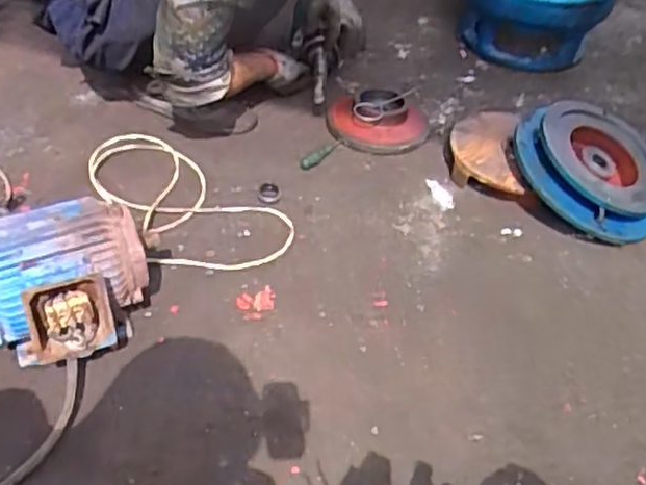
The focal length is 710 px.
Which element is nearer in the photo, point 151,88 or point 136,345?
point 136,345

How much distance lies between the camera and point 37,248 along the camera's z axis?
2.981 ft

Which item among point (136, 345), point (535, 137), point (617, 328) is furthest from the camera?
point (535, 137)

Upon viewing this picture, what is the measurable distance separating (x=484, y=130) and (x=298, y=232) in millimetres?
472

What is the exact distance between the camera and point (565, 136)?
1.32m

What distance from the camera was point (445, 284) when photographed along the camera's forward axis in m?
1.15

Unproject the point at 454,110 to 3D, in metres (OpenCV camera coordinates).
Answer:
(0.284, -0.286, 1.540)

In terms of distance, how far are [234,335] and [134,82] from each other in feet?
2.18

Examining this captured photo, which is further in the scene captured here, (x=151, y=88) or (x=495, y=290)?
(x=151, y=88)

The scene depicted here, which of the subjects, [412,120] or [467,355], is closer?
[467,355]

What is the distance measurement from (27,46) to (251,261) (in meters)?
0.93

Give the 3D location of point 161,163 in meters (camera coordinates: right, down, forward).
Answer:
(-0.304, -0.148, 1.320)

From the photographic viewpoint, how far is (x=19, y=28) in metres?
1.72

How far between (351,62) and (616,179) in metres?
0.61

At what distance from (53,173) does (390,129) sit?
2.155 feet

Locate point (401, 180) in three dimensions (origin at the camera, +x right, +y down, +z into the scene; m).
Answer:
(0.148, -0.118, 1.349)

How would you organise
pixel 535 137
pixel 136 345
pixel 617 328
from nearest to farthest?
pixel 136 345 < pixel 617 328 < pixel 535 137

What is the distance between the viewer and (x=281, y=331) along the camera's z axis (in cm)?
104.5

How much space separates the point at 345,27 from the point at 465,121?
0.33 metres

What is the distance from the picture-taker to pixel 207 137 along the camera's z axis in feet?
4.55

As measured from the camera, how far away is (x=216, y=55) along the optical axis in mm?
1150

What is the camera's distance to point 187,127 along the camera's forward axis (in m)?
1.39

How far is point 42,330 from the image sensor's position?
2.974 feet
